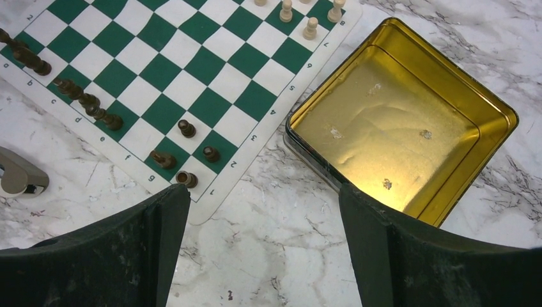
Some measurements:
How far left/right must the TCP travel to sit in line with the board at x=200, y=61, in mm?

80 millimeters left.

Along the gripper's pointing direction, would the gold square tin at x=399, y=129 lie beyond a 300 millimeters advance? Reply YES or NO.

NO.

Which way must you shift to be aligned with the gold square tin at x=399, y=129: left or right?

Right.

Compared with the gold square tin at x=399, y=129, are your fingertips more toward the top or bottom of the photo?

Bottom.

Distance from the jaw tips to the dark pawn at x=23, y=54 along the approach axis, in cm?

18.5 centimeters.

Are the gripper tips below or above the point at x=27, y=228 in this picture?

Above.

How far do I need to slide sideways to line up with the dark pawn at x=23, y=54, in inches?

10.1 inches left.

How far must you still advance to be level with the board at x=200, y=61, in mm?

215 millimeters.

